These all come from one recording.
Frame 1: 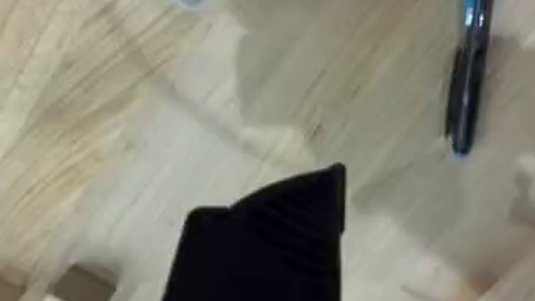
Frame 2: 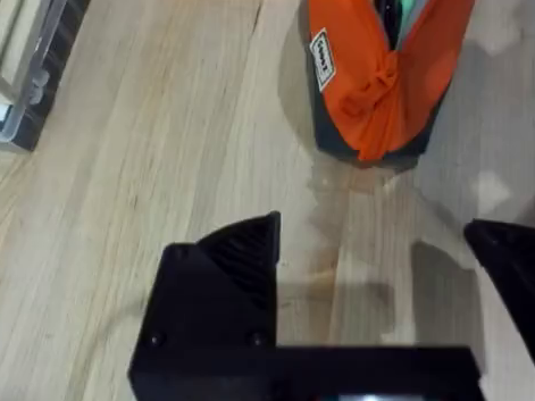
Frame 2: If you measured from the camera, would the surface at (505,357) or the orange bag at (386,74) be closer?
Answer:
The orange bag at (386,74).
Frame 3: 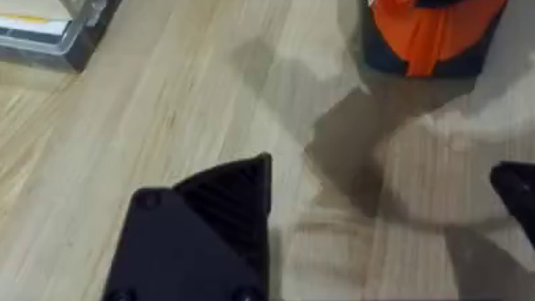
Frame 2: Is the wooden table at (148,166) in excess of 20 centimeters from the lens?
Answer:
Yep.
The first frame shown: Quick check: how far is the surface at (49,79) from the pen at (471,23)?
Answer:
~21.9 centimeters.
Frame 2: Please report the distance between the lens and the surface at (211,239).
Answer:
~17.0 centimeters.
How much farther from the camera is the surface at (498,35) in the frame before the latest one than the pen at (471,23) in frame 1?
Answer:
5.6 centimeters.
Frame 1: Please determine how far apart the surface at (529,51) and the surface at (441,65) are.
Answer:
~4.6 centimeters.
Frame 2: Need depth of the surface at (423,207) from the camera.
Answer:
~28.5 centimeters.
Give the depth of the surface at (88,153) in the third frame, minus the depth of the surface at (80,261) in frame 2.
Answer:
5.9 centimeters.
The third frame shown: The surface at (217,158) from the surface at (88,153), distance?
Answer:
~8.9 centimeters.
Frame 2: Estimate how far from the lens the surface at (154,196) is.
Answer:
~29.3 centimeters.
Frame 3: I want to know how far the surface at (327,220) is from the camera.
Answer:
~29.8 centimeters.
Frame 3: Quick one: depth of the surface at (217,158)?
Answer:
~32.6 centimeters.
